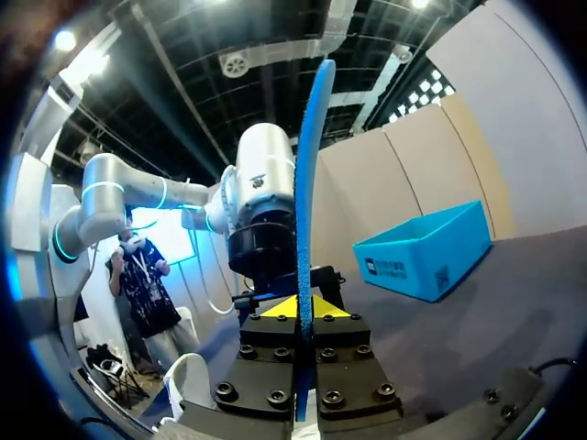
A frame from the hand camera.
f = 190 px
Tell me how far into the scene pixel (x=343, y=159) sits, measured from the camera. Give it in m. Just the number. 2.00
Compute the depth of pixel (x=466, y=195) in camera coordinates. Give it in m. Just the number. 1.48
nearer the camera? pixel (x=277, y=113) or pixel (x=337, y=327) pixel (x=337, y=327)
